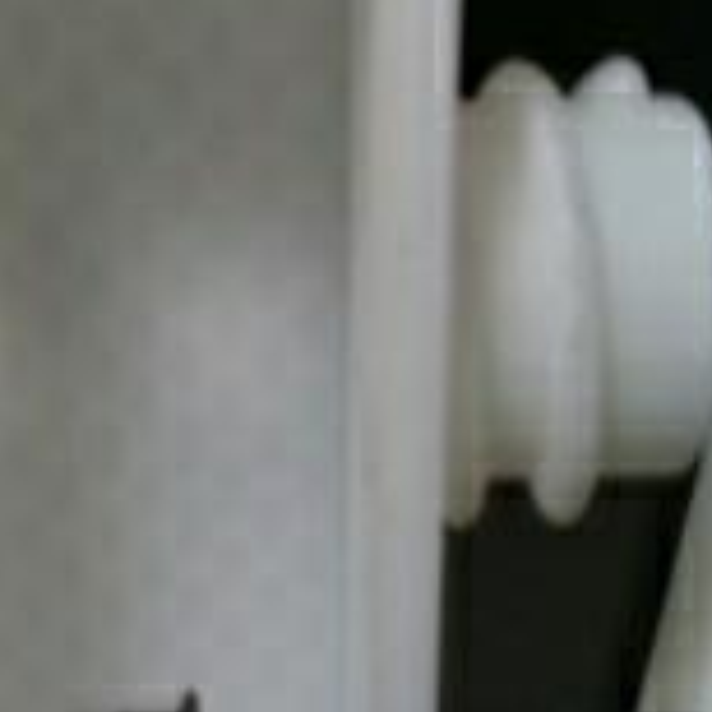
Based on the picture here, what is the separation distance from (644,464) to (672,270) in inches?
0.41

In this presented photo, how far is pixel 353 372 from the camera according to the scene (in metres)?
0.10

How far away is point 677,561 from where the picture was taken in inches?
4.32

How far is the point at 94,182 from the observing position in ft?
0.30

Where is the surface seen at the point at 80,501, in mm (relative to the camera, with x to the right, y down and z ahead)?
(-38, 11, 99)

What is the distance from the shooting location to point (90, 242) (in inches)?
3.67

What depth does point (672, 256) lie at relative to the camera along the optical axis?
61mm

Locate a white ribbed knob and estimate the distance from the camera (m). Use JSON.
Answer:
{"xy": [594, 288], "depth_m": 0.059}

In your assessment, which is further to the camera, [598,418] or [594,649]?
[594,649]

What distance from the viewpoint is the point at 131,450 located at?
0.10 metres

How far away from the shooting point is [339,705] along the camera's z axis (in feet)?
0.36

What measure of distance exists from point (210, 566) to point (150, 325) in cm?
2.1

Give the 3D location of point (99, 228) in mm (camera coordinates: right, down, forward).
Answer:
(-33, -9, 93)

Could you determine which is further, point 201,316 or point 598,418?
point 201,316

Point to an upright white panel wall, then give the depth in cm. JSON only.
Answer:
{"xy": [399, 288], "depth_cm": 5.3}

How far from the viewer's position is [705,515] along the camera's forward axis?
0.348ft

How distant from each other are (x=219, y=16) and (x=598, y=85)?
0.05 metres

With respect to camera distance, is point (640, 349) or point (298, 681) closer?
point (640, 349)

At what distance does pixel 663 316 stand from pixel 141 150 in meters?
0.06
